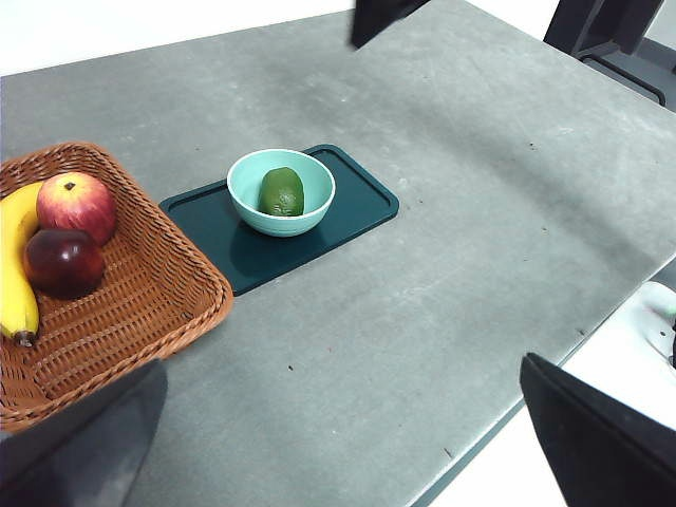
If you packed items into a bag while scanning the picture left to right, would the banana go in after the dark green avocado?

no

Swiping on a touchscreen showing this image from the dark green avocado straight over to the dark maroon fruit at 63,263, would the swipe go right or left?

left

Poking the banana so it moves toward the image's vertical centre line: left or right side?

left

